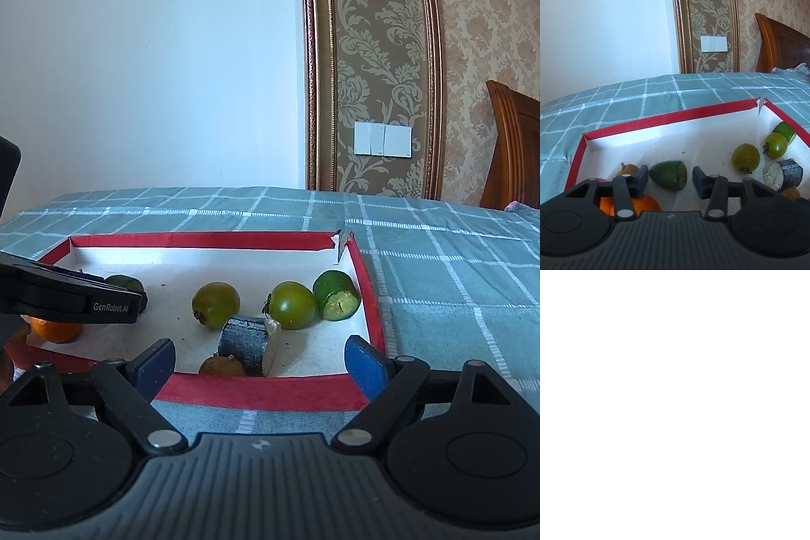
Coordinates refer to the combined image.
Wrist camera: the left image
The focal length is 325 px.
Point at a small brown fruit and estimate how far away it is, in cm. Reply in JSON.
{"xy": [222, 364], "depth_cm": 17.4}
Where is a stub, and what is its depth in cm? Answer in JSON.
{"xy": [248, 342], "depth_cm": 18.4}
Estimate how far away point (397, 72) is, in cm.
70.4
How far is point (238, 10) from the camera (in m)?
0.684
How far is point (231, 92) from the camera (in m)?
0.791
